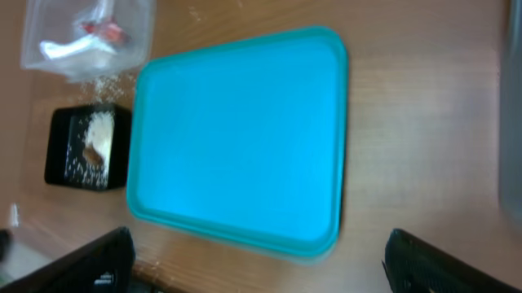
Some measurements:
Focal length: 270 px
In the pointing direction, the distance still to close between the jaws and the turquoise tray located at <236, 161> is 30 cm.
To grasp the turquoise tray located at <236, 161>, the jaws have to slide left.
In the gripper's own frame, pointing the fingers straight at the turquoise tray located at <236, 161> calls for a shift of 4 cm to the left and 12 cm down.
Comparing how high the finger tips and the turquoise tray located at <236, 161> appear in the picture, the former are lower.
